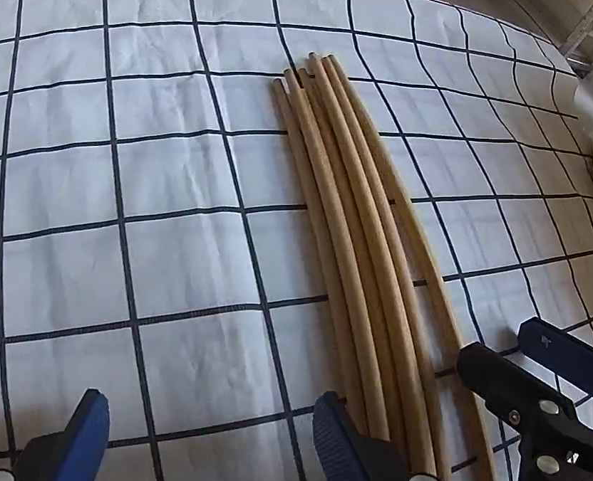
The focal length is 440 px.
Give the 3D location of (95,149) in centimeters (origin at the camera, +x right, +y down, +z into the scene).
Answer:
(-8.0, -3.9, 16.1)

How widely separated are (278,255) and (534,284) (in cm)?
14.0

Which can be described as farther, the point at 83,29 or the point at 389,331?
the point at 83,29

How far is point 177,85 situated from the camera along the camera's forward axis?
0.189 m

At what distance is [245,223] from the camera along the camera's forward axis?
16.7cm

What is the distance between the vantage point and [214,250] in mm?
156

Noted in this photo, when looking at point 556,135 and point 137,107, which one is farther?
point 556,135

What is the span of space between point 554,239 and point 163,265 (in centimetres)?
21.7

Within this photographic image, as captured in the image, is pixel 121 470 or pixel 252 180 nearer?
pixel 121 470

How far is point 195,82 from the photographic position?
0.193m

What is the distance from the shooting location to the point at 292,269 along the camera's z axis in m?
0.165

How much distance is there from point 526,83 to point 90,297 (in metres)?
0.334

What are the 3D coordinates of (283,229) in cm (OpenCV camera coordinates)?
(-0.5, -0.4, 17.1)

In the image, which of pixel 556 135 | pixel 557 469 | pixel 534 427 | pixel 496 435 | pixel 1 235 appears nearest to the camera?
pixel 557 469

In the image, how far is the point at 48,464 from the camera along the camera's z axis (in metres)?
0.070

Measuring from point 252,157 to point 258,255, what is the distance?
0.150 ft

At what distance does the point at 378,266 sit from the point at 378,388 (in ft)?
0.157

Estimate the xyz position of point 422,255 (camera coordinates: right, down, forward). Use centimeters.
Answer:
(5.5, 0.6, 18.4)

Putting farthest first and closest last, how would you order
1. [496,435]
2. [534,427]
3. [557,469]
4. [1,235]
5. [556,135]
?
[556,135], [496,435], [1,235], [534,427], [557,469]

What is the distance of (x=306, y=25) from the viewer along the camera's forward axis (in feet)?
0.767

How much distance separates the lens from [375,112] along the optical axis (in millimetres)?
222

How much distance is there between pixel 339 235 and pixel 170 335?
0.248ft

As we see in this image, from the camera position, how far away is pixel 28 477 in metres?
0.065
